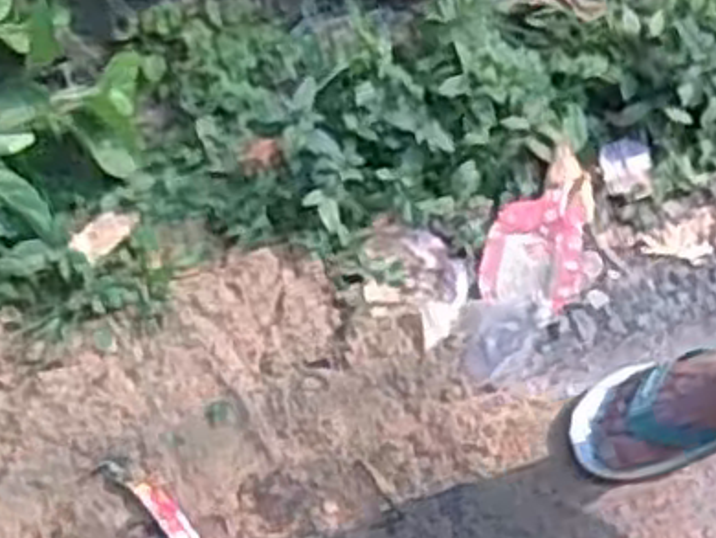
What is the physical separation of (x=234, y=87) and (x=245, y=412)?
36.5 cm

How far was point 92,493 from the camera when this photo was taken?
1226 mm

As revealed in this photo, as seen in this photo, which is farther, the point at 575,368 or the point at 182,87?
the point at 182,87

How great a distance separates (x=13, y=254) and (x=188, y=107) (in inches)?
9.67

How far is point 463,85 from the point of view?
1.325m

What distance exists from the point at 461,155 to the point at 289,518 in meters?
0.427

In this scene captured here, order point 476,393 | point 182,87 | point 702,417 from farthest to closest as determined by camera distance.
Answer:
point 182,87 → point 476,393 → point 702,417

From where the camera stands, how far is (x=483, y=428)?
3.969ft

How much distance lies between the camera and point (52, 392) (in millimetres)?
1281

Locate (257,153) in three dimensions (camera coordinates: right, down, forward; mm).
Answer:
(-111, -128, 1390)

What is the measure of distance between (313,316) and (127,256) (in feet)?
0.672

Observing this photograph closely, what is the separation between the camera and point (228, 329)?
4.292ft

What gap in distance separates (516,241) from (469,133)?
12.8 centimetres

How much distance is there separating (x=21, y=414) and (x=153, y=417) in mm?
132

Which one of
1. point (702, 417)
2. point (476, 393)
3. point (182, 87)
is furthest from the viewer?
point (182, 87)

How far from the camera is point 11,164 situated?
131.4cm

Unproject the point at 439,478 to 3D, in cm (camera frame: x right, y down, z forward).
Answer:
(7.8, 19.9, 117.7)

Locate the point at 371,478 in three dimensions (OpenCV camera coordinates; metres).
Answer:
(0.013, 0.200, 1.187)

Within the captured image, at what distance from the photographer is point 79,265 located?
51.30 inches

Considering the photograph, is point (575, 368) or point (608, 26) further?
point (608, 26)

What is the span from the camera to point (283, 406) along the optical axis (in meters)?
1.256

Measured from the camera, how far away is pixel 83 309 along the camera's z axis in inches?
51.12
